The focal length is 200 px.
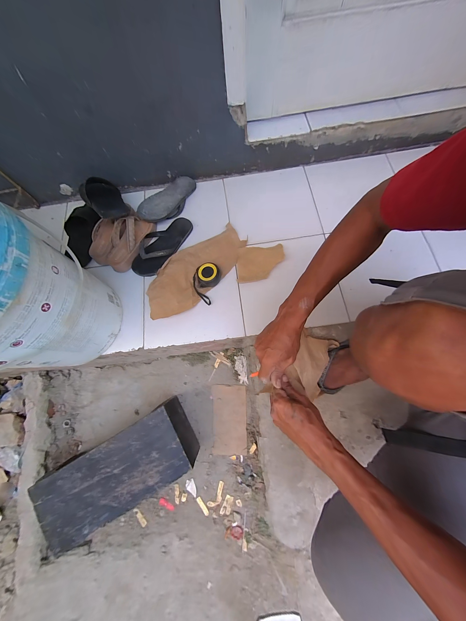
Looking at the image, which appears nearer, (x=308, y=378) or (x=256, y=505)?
(x=308, y=378)

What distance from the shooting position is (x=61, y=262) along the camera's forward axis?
440mm

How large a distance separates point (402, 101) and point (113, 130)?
932 millimetres

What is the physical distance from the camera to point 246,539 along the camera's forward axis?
65.3 centimetres

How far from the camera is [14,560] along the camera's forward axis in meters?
0.609

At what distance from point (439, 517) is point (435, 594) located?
0.522 ft

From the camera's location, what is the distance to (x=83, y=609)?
58.2 centimetres

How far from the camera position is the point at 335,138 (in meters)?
0.686

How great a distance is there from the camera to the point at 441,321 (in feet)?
0.514

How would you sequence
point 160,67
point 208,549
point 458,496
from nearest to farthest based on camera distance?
point 458,496, point 160,67, point 208,549

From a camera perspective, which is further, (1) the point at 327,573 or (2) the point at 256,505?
(2) the point at 256,505

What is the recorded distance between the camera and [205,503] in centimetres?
68.3

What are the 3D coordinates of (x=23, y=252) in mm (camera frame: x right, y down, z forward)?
(-338, -93, 331)

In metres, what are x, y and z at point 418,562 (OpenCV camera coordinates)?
(0.212, 0.289, 0.234)

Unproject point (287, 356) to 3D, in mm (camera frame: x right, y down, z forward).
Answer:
(106, 90, 398)

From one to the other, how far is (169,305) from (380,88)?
95.1cm

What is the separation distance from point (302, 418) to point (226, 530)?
2.012 ft

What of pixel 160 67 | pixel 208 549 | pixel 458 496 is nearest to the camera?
pixel 458 496

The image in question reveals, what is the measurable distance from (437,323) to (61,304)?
565 millimetres

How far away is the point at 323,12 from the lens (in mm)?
494

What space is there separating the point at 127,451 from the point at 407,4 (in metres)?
1.369

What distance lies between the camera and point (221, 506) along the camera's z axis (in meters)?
0.678

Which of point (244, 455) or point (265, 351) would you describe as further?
point (244, 455)
